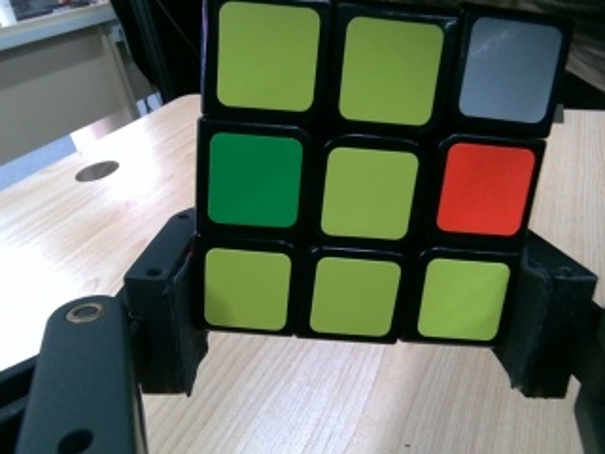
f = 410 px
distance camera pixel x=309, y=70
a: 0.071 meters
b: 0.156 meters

a

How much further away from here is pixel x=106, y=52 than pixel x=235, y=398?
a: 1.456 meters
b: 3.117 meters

a

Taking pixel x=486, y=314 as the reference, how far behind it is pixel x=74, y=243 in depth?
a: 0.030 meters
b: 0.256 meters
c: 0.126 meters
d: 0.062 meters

b

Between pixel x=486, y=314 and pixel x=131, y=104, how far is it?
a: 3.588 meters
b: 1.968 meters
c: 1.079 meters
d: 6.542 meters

b

